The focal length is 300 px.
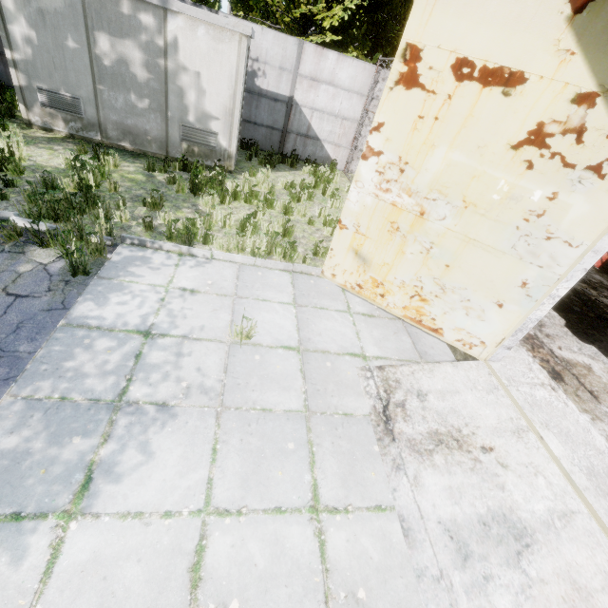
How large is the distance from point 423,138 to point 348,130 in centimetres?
1001

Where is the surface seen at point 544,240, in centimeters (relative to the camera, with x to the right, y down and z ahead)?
(277, -73, 350)

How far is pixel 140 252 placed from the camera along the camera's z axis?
5.15 m

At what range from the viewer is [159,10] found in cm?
696

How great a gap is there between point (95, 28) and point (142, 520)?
9983 millimetres

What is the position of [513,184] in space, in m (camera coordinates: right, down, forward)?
(2.35, -1.34, 3.41)

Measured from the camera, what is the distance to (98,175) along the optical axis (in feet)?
20.8

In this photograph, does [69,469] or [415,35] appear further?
[415,35]

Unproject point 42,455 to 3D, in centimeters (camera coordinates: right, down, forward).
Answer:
(-224, 130, 260)

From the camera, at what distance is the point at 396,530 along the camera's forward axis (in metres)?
2.85

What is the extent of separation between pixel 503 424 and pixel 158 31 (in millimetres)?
10456

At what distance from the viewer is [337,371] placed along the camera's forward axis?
4.19 meters

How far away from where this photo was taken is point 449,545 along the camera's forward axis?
2.79m

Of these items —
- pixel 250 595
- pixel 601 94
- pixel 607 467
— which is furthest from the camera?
pixel 607 467

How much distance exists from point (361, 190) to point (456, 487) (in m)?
3.74

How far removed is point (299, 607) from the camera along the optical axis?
228cm

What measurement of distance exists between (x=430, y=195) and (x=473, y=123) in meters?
0.84

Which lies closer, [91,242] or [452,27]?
[452,27]

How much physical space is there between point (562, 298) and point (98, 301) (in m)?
9.46

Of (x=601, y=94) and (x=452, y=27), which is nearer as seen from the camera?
(x=601, y=94)

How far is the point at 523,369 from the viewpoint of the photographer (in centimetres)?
465

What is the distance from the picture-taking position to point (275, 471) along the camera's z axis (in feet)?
9.78

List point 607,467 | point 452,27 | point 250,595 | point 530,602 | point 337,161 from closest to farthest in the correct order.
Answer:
point 250,595, point 530,602, point 452,27, point 607,467, point 337,161
